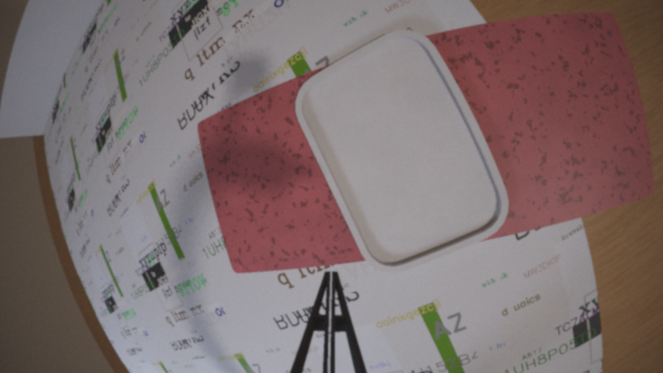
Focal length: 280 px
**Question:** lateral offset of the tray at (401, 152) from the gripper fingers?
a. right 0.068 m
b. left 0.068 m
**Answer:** a

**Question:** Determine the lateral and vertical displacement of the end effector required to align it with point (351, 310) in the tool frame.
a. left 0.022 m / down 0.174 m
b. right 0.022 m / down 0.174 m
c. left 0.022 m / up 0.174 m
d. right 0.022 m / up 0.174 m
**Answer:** b

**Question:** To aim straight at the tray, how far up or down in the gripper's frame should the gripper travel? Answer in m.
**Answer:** Up 0.014 m

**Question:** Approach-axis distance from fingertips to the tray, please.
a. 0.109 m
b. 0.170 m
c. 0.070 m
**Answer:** b

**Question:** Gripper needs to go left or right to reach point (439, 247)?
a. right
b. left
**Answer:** a

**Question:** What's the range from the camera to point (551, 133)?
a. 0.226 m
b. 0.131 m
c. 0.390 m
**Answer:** a

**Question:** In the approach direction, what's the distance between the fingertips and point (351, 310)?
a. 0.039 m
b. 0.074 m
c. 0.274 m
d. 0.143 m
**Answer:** d

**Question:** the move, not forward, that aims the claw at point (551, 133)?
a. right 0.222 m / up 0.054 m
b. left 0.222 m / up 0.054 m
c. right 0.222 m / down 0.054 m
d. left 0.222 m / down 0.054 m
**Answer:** a

